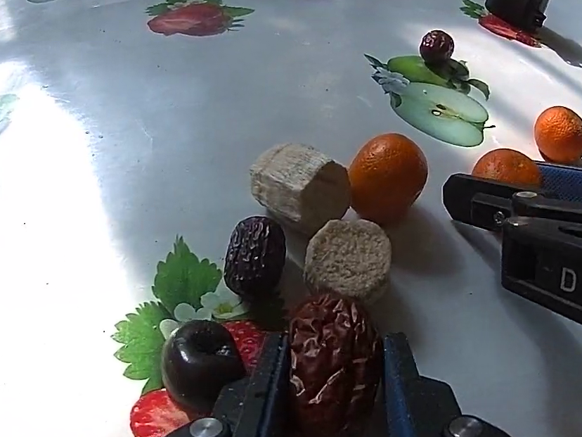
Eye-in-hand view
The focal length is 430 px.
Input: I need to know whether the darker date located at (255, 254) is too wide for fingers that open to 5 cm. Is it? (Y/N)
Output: N.
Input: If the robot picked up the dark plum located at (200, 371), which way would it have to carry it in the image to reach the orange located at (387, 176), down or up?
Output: Up.
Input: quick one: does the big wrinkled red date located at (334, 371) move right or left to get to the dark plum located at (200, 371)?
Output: Left.
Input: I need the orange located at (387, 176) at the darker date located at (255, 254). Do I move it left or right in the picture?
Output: Left.
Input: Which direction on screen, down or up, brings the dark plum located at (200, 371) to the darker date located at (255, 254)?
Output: Up.
